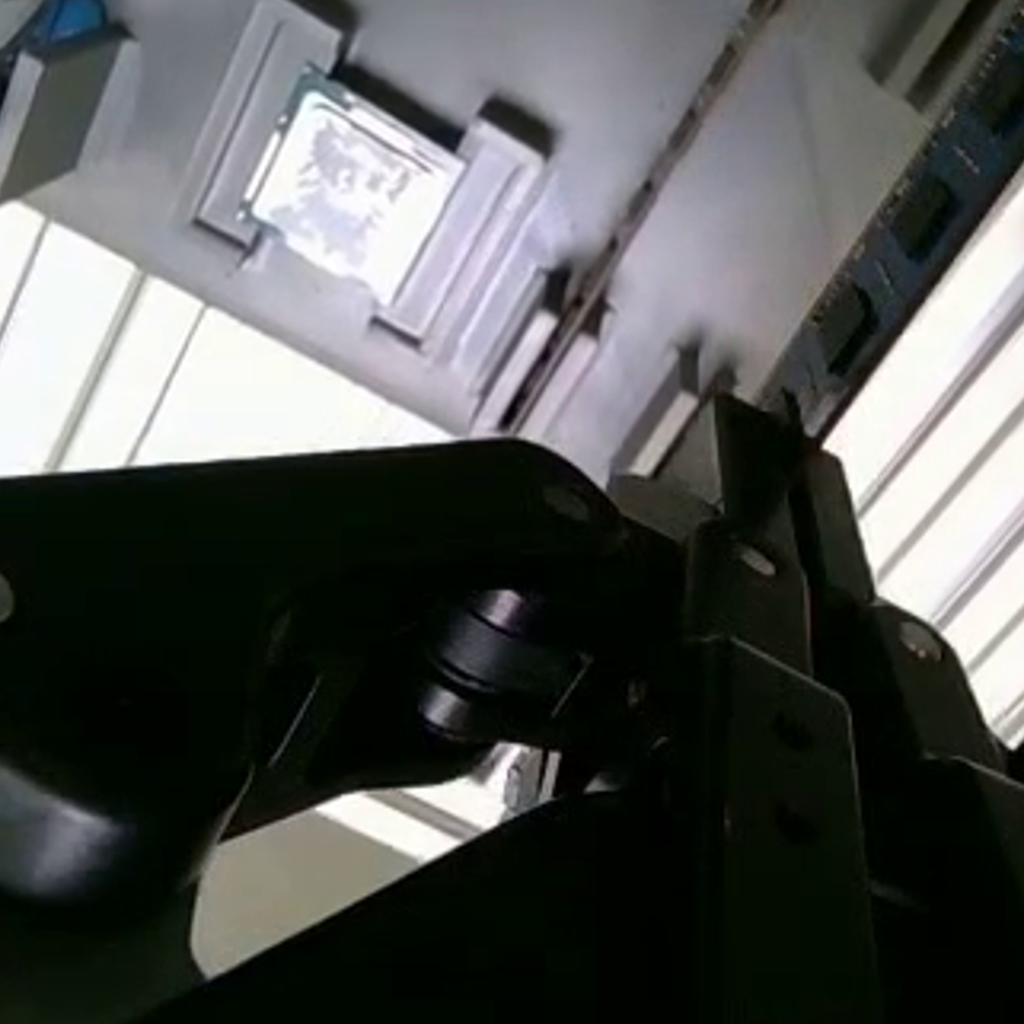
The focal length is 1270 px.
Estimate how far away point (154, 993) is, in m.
0.07
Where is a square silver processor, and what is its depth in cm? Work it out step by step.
Position in the image: (355, 189)
Opposite edges: (271, 144), (432, 235)
Span in pixels = sqrt((432 - 271)^2 + (235 - 144)^2) = 185 px
Physical span ≈ 3.7 cm
Distance = focal length * physical span / span in pixels = 1270 * 3.7 / 185 = 25.4 cm
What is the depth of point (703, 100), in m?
0.27
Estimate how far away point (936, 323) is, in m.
0.30
